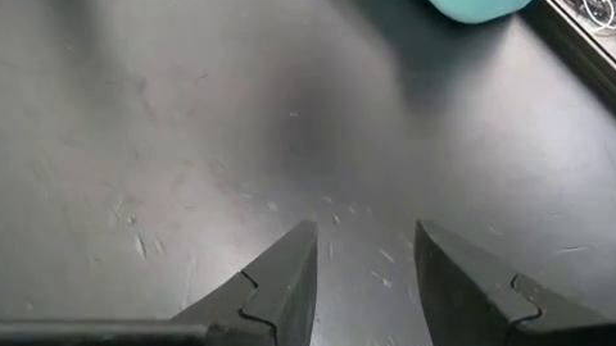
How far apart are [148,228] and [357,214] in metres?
0.10

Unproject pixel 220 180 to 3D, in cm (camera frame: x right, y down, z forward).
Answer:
(-4.5, 0.4, 21.6)

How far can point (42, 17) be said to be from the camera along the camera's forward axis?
24.1cm

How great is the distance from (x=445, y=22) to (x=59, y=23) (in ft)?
0.93

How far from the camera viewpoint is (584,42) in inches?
14.27

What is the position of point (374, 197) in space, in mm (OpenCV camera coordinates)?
(38, 14, 234)

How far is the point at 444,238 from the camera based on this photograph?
3.58 inches

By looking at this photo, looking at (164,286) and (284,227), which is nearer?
(164,286)

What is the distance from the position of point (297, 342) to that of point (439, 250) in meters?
0.03

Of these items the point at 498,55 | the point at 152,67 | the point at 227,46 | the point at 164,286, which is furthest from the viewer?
the point at 498,55

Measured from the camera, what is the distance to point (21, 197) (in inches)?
7.34

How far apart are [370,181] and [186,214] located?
0.336 feet

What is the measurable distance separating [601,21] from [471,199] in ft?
9.27

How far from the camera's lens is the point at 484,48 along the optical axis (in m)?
0.34

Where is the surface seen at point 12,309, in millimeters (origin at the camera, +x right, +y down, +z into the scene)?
(-113, 52, 164)

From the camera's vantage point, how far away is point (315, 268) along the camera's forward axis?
0.09 metres

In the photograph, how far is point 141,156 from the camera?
211 mm

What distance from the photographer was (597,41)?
0.36 metres

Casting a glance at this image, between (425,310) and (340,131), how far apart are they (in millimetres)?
168

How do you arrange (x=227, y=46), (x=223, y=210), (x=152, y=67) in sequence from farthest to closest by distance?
(x=227, y=46) → (x=152, y=67) → (x=223, y=210)

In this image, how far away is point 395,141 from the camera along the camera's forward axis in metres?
0.26

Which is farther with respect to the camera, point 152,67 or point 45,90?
point 152,67

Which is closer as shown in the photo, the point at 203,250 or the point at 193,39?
the point at 203,250
